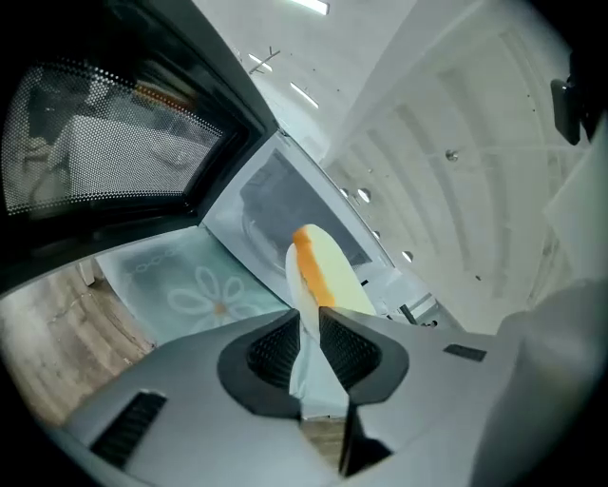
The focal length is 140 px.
I need to know if the floral tablecloth at 180,284 is closer than 30 cm to the camera. True or false?
true
distance camera the spot at 171,234
Report lengths in centimeters. Just the number.
20.0
Estimate how far from the lens the spot at 367,349 is. Report lengths in centimeters. Just the number.
6.1
